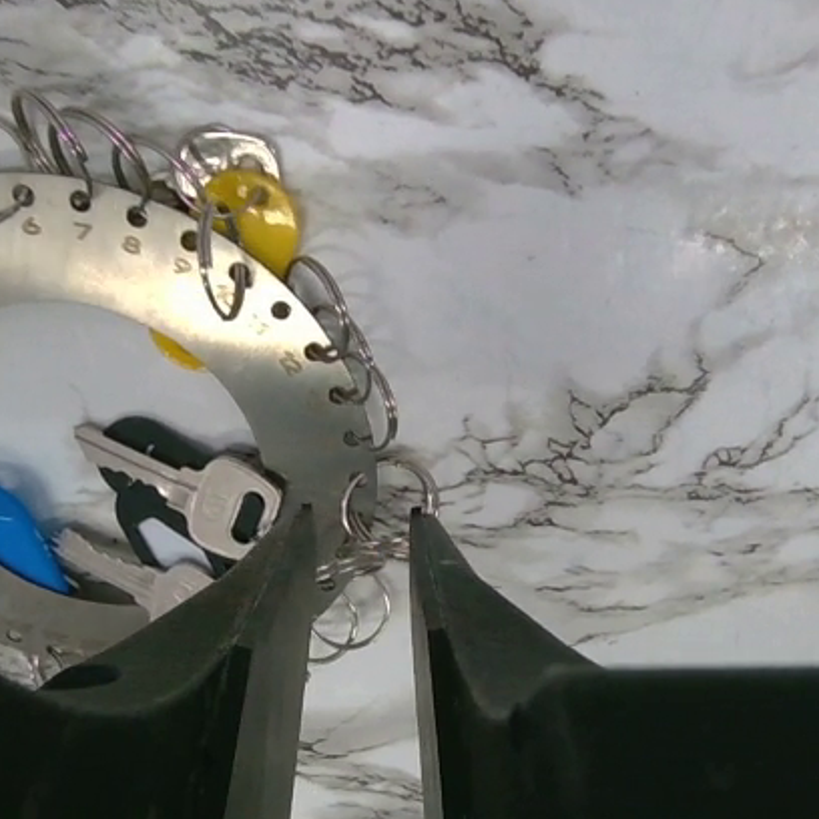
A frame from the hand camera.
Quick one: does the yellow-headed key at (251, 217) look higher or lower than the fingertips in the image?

higher

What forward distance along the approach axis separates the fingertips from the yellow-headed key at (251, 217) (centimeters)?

5.4 cm

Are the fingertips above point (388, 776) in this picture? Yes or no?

yes

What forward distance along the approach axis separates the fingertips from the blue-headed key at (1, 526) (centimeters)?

2.8 cm

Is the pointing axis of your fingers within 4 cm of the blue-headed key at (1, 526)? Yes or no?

no

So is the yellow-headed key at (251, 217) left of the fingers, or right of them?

left

